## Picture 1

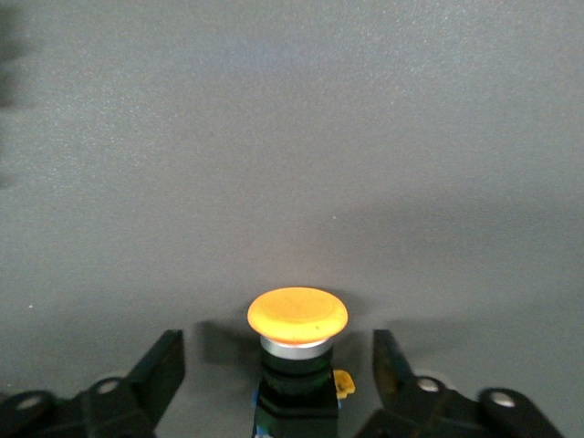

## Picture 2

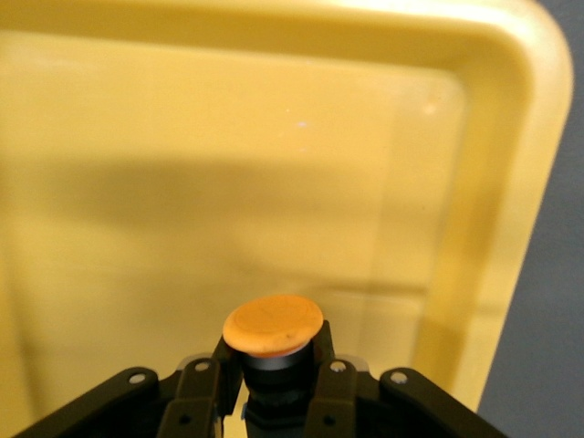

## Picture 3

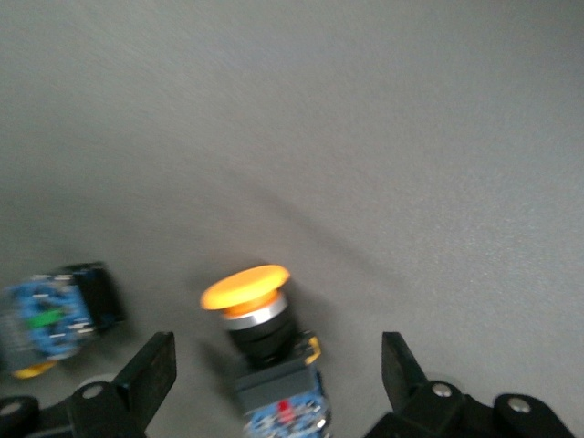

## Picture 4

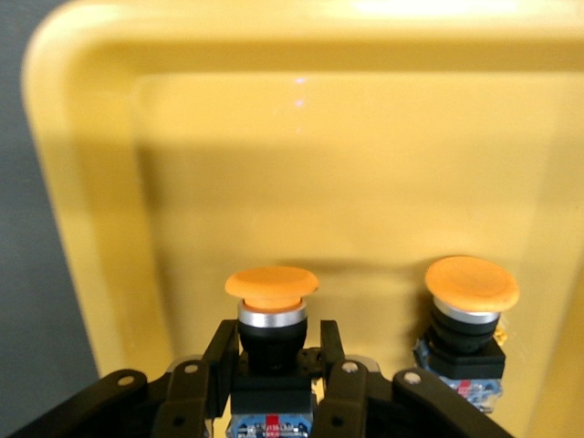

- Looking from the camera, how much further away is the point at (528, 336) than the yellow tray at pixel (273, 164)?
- 1.2 inches
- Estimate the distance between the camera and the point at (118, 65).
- 5.3 inches
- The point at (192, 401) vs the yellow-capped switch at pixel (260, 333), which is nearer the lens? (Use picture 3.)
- the yellow-capped switch at pixel (260, 333)
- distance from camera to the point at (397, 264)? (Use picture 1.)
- 6.2 inches
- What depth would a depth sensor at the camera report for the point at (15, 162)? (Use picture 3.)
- 6.8 inches
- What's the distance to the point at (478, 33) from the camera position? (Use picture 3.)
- 7.1 inches
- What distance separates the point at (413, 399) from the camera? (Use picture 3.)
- 4.0 inches
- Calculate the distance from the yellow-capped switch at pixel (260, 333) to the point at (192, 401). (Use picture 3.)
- 2.5 inches
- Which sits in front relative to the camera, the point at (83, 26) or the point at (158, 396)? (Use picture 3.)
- the point at (158, 396)
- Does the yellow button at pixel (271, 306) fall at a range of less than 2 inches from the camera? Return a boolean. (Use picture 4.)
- false
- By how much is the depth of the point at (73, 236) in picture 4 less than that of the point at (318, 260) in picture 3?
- 1.3 inches
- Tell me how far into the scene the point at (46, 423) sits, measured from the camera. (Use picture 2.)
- 3.7 inches
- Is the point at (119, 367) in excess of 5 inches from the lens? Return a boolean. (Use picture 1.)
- true
